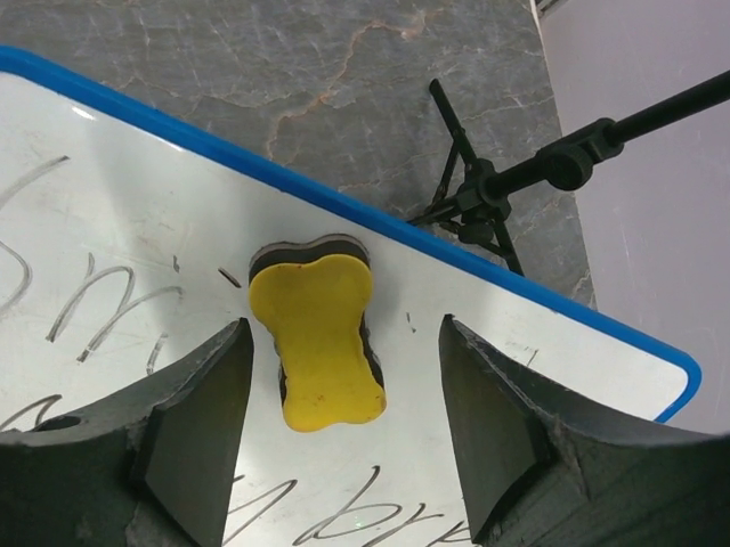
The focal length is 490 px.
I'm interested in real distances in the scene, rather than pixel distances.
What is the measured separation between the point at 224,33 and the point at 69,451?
1.071 ft

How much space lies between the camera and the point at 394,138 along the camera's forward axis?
36.6 cm

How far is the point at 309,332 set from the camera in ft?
0.517

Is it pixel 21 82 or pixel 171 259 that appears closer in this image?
pixel 21 82

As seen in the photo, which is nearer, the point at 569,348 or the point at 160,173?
the point at 160,173

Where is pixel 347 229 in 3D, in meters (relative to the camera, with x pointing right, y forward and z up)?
(-0.006, 0.158, 0.014)

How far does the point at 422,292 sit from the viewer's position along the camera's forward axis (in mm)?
173

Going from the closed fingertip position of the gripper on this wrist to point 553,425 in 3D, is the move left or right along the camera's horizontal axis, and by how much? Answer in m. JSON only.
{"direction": "right", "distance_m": 0.034}

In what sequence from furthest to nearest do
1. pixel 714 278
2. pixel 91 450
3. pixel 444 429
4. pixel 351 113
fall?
pixel 714 278, pixel 351 113, pixel 444 429, pixel 91 450

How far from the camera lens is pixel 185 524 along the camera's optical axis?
0.284ft

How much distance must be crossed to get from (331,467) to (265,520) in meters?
0.046

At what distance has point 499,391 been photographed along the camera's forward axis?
92 mm

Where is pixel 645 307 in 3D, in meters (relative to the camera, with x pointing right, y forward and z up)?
(0.250, 0.444, -0.030)

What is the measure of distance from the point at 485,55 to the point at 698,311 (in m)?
0.275

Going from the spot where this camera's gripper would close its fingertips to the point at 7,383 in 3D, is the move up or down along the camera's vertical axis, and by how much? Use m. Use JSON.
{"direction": "down", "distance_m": 0.020}

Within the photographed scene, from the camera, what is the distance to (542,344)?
0.631ft

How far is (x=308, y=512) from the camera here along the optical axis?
23.2 cm

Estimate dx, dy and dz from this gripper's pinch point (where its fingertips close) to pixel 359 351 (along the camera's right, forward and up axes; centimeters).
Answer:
(0.4, 1.4, -0.9)

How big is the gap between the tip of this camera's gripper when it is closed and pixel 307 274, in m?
0.021

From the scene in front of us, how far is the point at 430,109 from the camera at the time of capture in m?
0.385

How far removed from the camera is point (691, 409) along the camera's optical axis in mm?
411

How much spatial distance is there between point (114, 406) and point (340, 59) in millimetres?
327

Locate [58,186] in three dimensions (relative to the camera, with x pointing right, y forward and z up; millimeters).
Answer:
(-84, 132, 24)

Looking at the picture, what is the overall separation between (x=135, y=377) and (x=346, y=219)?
9.3 cm

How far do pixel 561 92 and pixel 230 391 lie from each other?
45.1 centimetres

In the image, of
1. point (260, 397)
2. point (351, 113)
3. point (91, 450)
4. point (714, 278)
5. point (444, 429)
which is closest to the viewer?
point (91, 450)

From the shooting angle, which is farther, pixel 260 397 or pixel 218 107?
pixel 218 107
